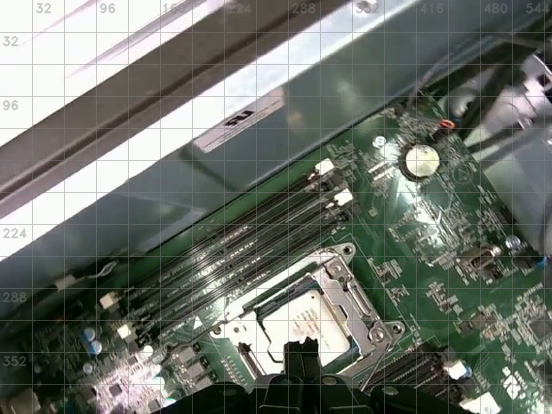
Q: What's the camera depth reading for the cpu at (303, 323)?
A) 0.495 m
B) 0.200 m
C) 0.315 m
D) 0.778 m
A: B)
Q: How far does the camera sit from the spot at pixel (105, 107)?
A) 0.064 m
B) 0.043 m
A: A)
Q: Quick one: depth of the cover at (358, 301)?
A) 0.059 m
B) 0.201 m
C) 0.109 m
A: B)
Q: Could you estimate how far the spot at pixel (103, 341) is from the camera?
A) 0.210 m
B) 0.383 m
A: A)
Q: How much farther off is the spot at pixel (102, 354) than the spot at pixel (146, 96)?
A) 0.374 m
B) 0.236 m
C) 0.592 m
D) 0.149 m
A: D)
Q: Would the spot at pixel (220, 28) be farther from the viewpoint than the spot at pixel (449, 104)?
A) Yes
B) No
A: B)
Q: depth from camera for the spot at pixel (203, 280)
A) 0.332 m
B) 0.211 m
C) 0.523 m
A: B)
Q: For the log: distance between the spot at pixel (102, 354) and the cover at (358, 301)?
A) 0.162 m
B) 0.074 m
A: A)
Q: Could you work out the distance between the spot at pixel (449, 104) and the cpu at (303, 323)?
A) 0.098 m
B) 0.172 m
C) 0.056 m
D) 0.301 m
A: B)
